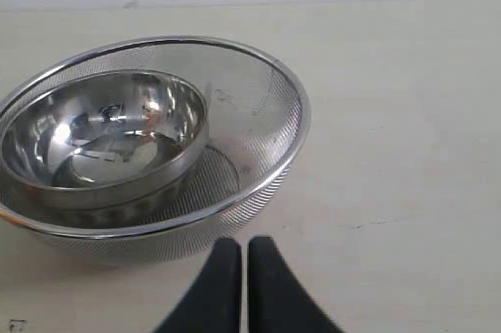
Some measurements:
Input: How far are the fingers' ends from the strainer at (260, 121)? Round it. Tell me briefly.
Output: Distance from the fingertips to the strainer: 9 inches.
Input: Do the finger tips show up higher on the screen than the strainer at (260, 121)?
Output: No.
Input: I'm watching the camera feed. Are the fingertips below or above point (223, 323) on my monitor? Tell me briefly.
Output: The fingertips appear above point (223, 323) in the image.
